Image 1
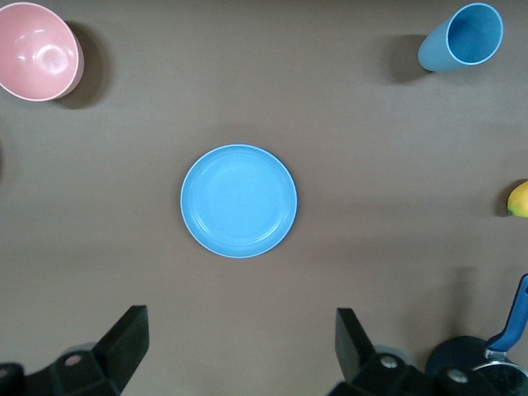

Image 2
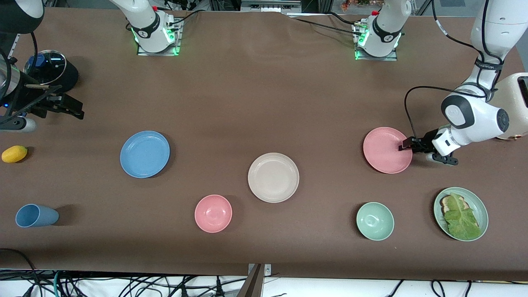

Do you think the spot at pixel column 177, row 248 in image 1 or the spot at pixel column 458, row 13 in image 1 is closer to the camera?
spot at pixel column 458, row 13 in image 1
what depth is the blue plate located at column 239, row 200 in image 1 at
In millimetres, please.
564
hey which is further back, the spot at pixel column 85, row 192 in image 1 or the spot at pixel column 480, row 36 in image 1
spot at pixel column 85, row 192 in image 1
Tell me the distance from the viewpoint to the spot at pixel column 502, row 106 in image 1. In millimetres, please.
547
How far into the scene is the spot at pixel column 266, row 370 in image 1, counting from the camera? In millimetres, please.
633
